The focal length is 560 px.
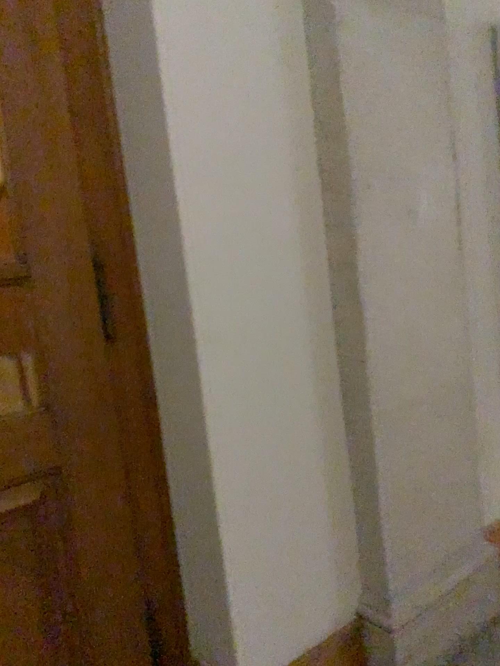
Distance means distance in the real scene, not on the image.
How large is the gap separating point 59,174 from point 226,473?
2.91 feet

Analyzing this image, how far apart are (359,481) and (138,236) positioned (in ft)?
3.15

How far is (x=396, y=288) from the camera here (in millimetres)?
1730

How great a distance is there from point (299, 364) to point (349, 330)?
174 mm

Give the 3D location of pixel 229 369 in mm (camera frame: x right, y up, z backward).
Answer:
(-52, -116, -1475)

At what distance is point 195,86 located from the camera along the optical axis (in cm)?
138

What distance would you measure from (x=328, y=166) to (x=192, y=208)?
1.43 ft

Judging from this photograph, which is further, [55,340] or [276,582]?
[276,582]

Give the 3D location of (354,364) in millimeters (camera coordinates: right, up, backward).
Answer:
(307, -113, -1627)

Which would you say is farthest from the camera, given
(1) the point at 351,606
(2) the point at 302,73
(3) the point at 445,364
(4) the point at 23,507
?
(3) the point at 445,364

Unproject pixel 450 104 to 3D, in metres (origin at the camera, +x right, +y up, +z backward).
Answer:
(0.77, 0.85, -2.12)

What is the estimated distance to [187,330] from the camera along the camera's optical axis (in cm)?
140

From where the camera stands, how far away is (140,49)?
53.2 inches

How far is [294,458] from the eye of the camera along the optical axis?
64.1 inches

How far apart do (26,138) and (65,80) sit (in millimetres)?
196

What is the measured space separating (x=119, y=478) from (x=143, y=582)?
12.8 inches

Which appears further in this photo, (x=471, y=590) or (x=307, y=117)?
(x=471, y=590)

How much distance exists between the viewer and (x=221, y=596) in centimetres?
149

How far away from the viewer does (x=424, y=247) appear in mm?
1815

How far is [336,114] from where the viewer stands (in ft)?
5.09

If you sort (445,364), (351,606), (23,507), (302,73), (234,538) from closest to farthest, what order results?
(23,507) < (234,538) < (302,73) < (351,606) < (445,364)

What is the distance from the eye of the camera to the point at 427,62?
1808mm

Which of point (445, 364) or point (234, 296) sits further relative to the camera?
point (445, 364)
